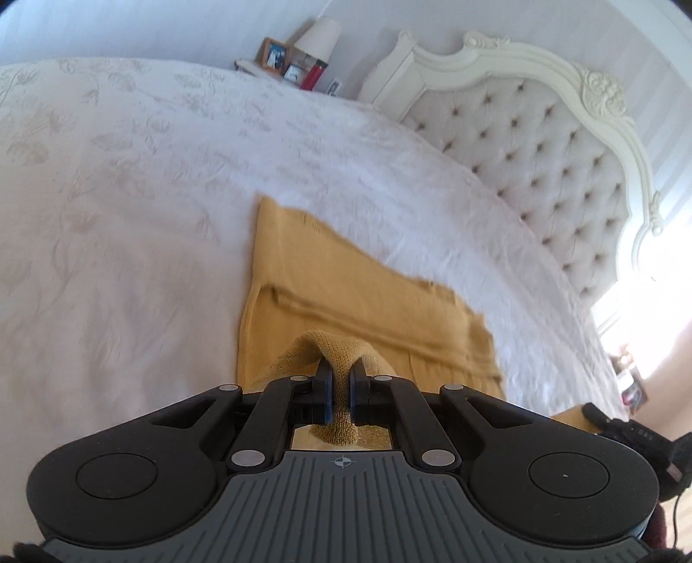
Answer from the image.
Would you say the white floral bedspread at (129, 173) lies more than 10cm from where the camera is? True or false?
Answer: true
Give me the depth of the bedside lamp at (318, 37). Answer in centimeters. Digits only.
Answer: 120.6
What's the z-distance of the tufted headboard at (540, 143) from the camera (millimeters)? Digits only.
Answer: 1083
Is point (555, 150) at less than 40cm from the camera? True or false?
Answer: false
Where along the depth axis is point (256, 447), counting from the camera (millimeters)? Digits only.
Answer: 63
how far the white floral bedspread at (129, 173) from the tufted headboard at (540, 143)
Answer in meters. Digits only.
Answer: 1.442
